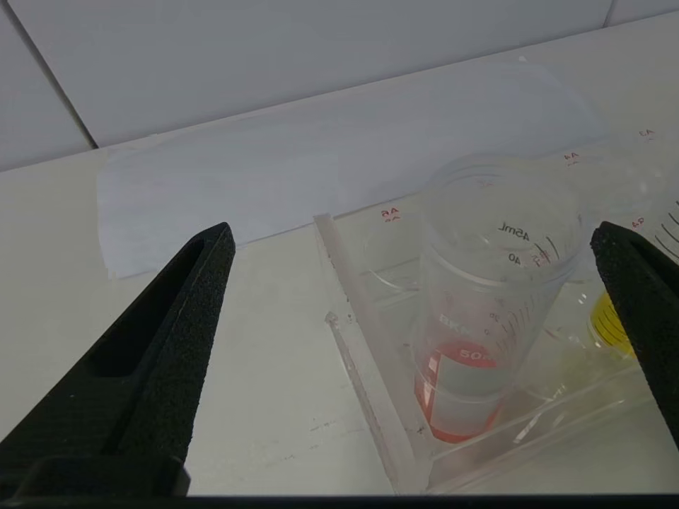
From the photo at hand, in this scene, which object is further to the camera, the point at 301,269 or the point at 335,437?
the point at 301,269

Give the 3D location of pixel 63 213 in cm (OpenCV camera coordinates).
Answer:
(-15.5, -2.3, 27.0)

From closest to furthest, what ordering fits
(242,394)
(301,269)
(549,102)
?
(242,394)
(301,269)
(549,102)

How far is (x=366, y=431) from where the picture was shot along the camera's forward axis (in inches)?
7.15

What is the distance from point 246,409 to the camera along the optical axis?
192 millimetres

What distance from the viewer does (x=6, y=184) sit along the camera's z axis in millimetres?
288

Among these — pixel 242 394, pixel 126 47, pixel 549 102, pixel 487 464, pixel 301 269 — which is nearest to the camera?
pixel 487 464

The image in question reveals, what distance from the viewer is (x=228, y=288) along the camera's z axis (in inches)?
9.03

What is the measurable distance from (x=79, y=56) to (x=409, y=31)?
203 mm

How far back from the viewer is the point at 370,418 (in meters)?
0.18

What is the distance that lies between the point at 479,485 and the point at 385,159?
18.0 cm

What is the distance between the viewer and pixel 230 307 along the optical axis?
0.730 feet

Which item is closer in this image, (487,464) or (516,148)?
(487,464)

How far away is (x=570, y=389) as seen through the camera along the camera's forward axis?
0.594ft

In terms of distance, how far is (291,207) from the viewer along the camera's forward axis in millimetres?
255

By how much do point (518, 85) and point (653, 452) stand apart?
9.62 inches

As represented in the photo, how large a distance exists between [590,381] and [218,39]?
0.27m

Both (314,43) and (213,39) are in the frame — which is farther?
(314,43)

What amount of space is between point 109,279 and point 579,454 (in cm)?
22.7

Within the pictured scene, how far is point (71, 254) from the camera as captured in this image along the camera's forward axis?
0.823ft

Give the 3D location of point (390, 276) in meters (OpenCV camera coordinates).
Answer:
(0.026, 0.011, 0.222)

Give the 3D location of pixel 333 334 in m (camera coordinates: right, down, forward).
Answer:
(-0.002, 0.037, 0.209)

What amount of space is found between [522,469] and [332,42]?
269 millimetres
